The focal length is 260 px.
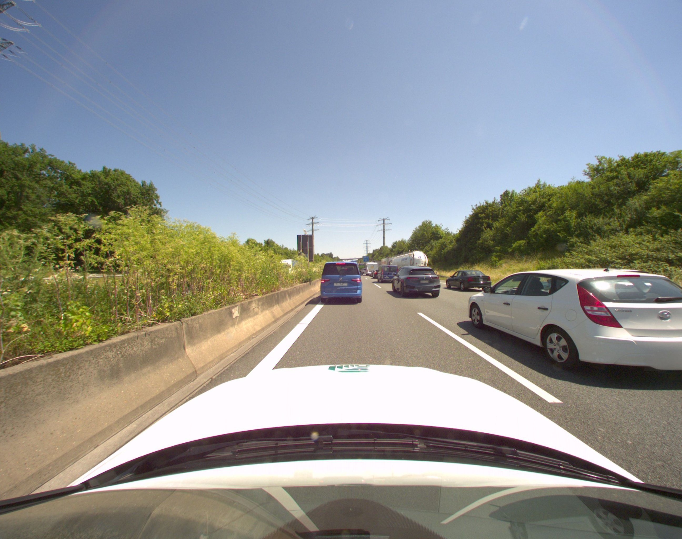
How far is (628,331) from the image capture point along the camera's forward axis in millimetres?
3236

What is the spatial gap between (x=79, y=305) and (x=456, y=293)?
618 inches

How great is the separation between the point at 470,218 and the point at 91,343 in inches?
1972

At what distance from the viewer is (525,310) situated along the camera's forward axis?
459cm

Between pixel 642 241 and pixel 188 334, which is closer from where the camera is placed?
pixel 188 334

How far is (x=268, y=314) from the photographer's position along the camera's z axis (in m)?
7.50

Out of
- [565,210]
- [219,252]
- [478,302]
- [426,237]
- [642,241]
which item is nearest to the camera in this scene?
[219,252]

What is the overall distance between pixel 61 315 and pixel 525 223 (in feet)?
144

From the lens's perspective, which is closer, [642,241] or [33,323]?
[33,323]

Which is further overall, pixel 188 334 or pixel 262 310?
pixel 262 310

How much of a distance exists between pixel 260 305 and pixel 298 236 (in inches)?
538

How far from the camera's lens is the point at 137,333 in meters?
3.10

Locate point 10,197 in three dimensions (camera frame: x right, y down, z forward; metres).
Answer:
(-44.94, -9.34, 34.22)

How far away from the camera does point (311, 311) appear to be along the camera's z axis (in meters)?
9.28

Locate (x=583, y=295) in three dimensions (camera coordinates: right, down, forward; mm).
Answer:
(3410, 383, 3654)

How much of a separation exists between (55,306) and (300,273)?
10637 mm

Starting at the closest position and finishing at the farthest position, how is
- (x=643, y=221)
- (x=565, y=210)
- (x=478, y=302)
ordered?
(x=478, y=302)
(x=643, y=221)
(x=565, y=210)

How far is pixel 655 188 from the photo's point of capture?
21.0m

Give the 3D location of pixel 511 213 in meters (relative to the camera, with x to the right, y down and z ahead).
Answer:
(24.50, -8.01, 37.80)

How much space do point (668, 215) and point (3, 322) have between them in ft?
95.5

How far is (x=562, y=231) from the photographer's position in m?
24.2

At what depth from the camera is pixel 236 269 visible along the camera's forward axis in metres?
6.11

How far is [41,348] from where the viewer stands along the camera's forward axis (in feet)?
7.56
